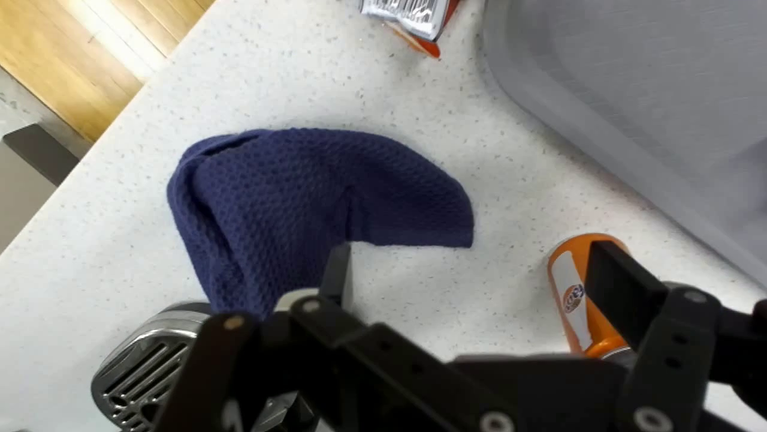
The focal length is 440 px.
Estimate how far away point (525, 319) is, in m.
0.353
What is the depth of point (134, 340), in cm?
36.2
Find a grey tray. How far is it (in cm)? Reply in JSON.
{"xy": [637, 72], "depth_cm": 24.9}
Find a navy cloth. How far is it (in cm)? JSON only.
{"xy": [280, 192], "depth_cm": 24.1}
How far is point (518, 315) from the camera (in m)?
0.352
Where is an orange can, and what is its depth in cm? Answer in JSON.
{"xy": [595, 341], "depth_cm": 23.4}
